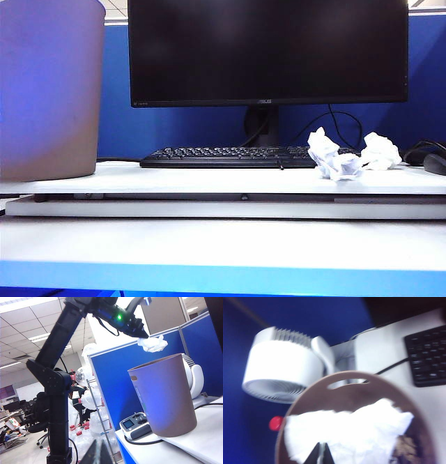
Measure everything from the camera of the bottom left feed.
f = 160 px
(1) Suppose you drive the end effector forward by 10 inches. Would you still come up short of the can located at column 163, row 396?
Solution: Yes.
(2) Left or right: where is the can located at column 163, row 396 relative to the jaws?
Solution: Right.
